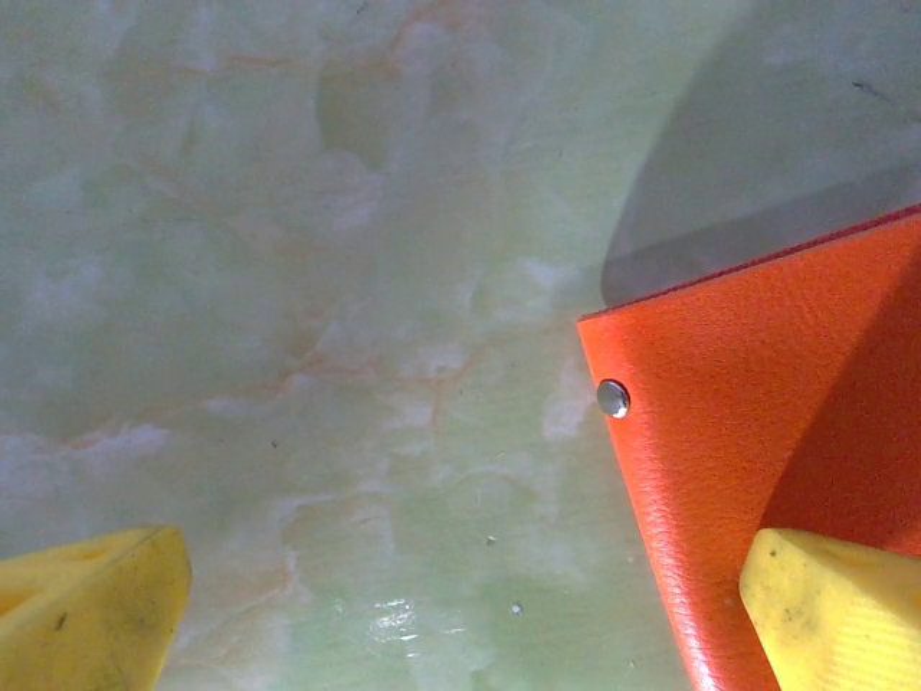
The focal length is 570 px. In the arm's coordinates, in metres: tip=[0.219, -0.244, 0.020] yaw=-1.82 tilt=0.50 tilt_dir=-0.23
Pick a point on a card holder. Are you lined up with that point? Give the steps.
Card holder: pixel (769, 373)
Where the gripper would land: (467, 505)
Offset right in the picture ≈ 0.047 m
Offset up in the picture ≈ 0.025 m
Picture right, in the arm's axes = (cos(yaw), sin(yaw)) = (cos(-1.82), sin(-1.82)) = (-0.247, -0.969)
Picture up, in the arm's axes = (-sin(yaw), cos(yaw)) = (0.969, -0.247)
Move = offset right × picture right + offset up × picture up = 0.047 × (-0.247, -0.969) + 0.025 × (0.969, -0.247) = (0.013, -0.052) m
Goal = tip + move = (0.219, -0.244) + (0.013, -0.052) = (0.232, -0.296) m
Distance to move = √(0.013² + (-0.052)²) = 0.054 m
Lined up (within 0.02 m)? 0.054 ≥ 0.02, so no
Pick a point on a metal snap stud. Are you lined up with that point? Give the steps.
Metal snap stud: pixel (612, 392)
Where the gripper would land: (467, 505)
Offset right in the picture ≈ 0.023 m
Offset up in the picture ≈ 0.022 m
Picture right, in the arm's axes = (cos(yaw), sin(yaw)) = (cos(-1.82), sin(-1.82)) = (-0.247, -0.969)
Picture up, in the arm's axes = (-sin(yaw), cos(yaw)) = (0.969, -0.247)
Move = offset right × picture right + offset up × picture up = 0.023 × (-0.247, -0.969) + 0.022 × (0.969, -0.247) = (0.016, -0.028) m
Goal = tip + move = (0.219, -0.244) + (0.016, -0.028) = (0.235, -0.272) m
Distance to move = √(0.016² + (-0.028)²) = 0.032 m
Lined up (within 0.02 m)? 0.032 ≥ 0.02, so no
